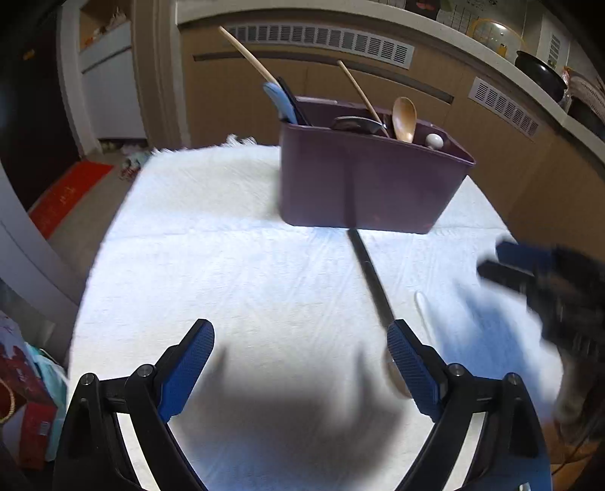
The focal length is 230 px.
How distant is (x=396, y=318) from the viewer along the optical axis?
0.18 m

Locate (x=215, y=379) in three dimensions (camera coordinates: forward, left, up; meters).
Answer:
(0.140, 0.061, -0.086)

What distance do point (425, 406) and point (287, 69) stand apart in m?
0.81

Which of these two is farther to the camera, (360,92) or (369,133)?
(360,92)

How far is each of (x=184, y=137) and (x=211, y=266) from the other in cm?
91.8

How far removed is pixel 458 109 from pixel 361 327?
710 mm

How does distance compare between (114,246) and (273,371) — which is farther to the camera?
(114,246)

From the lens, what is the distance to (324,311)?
0.18 m

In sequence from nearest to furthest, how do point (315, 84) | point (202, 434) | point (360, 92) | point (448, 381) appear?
point (448, 381)
point (202, 434)
point (360, 92)
point (315, 84)

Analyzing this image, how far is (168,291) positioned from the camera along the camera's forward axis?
175 mm

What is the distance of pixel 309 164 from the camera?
0.17 meters

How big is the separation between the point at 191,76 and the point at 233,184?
782 millimetres

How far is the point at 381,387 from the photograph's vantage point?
0.15 metres

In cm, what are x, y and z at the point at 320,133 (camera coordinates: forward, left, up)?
(15.1, -1.4, 8.9)

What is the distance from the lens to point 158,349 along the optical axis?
0.14 meters

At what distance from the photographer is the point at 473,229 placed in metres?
0.27

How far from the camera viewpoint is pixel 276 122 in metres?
0.72
